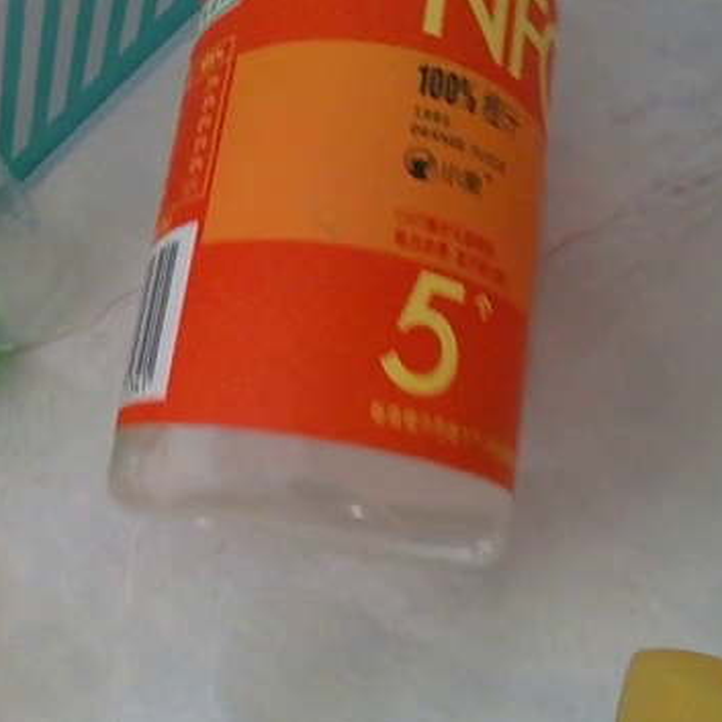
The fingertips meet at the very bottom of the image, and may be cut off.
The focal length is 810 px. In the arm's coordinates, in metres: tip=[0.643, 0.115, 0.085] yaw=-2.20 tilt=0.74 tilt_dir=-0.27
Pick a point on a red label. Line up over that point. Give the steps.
Red label: at (356, 176)
Spot straight below the gripper: (355, 652)
Offset right in the picture ≈ 0.016 m
Offset up in the picture ≈ 0.060 m
Picture right, in the arm's axes = (cos(yaw), sin(yaw)) = (cos(-2.20), sin(-2.20)) = (-0.589, -0.808)
Picture up, in the arm's axes = (-sin(yaw), cos(yaw)) = (0.808, -0.589)
Move = offset right · picture right + offset up · picture up = 0.016 · (-0.589, -0.808) + 0.060 · (0.808, -0.589) = (0.039, -0.048) m
Goal = tip + move = (0.643, 0.115) + (0.039, -0.048) = (0.682, 0.067) m
Distance to move = √(0.039² + (-0.048)²) = 0.062 m
Lined up before moving (within 0.02 m)? 0.062 ≥ 0.02, so no
